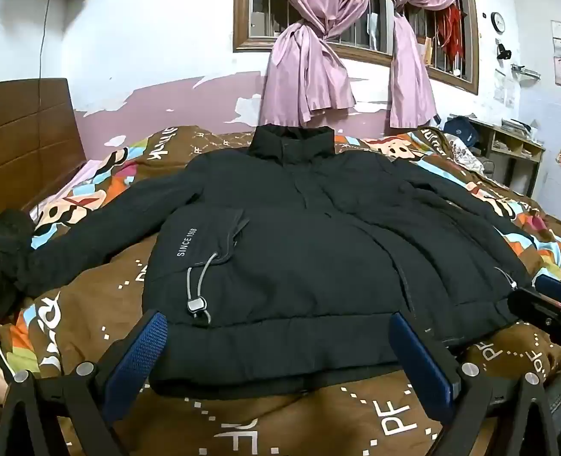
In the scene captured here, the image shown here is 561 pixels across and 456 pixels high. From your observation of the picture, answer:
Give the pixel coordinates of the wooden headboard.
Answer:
(3, 141)

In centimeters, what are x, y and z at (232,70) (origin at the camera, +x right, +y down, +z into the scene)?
(-23.0, -77.1, 110.1)

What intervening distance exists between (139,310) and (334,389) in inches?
6.76

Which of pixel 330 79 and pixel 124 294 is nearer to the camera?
pixel 124 294

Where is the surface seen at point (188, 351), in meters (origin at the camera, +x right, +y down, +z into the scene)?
(-0.057, 0.076, 0.143)

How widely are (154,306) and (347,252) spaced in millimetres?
158

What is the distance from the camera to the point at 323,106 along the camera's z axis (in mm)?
1184

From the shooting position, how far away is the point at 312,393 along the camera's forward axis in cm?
15.2

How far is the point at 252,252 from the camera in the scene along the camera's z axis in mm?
203

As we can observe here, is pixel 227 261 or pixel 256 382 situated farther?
pixel 227 261

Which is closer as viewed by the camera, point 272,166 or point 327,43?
point 272,166

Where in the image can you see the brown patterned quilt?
(274, 441)

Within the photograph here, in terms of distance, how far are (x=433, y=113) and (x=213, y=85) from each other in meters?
1.31

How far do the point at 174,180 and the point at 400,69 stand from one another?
1397mm

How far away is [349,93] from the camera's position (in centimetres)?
121.9

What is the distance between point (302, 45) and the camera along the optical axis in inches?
41.19

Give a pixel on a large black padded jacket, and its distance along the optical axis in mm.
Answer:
(295,239), 223 mm

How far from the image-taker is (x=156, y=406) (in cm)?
12.9

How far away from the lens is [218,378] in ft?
0.45

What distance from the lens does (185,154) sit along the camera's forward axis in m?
0.83
